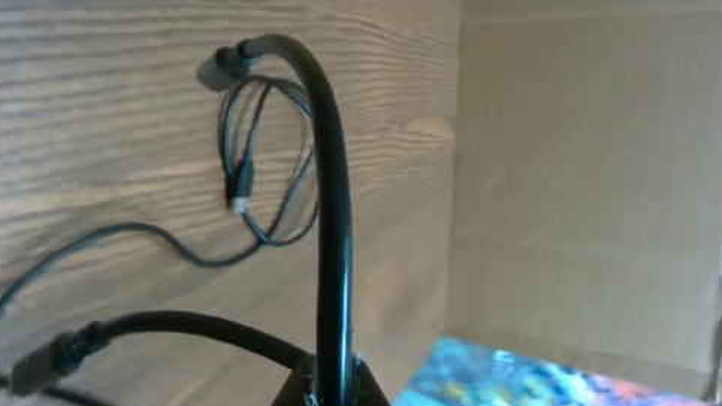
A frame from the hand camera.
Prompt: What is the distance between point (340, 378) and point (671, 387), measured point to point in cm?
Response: 95.1

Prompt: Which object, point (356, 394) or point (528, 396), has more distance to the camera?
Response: point (528, 396)

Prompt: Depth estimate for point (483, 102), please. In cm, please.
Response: 86.9

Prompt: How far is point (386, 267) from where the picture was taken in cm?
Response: 66.4

